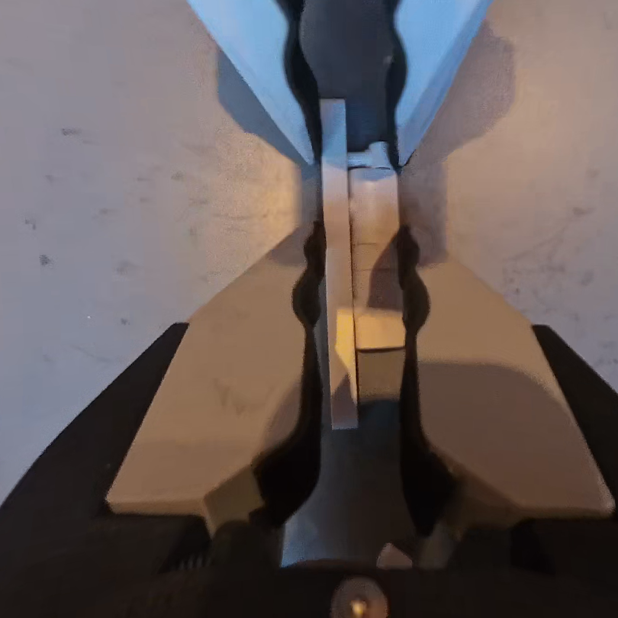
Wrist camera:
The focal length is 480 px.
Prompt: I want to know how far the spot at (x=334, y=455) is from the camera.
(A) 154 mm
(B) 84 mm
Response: A

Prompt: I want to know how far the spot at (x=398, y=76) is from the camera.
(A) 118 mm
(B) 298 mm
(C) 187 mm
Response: A

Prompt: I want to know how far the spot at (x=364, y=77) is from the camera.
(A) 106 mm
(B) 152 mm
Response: B

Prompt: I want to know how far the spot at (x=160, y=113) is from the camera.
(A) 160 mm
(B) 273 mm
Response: A

